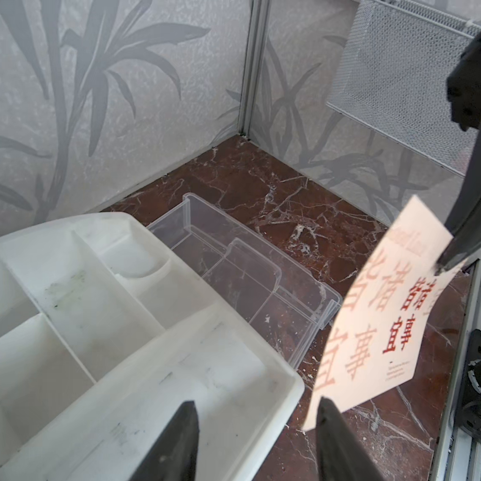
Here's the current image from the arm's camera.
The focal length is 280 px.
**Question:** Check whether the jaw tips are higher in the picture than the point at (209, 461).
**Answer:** Yes

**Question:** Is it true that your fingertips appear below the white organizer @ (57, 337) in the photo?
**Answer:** Yes

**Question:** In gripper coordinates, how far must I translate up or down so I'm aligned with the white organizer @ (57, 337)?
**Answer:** 61mm down

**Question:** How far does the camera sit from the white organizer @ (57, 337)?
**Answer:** 212mm

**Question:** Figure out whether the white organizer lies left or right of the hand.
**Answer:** Left

